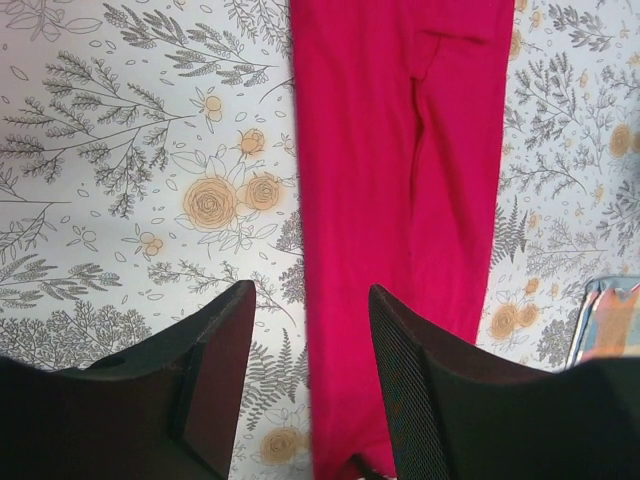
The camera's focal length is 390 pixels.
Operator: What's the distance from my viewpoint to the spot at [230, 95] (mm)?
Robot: 282 millimetres.
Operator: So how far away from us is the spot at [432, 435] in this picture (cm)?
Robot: 6.9 centimetres.
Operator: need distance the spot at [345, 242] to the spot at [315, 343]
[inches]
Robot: 3.8 inches.
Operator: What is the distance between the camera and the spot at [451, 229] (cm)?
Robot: 38.5 centimetres.
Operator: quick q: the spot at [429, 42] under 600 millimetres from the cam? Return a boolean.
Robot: True
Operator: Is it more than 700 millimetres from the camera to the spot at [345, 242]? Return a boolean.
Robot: False
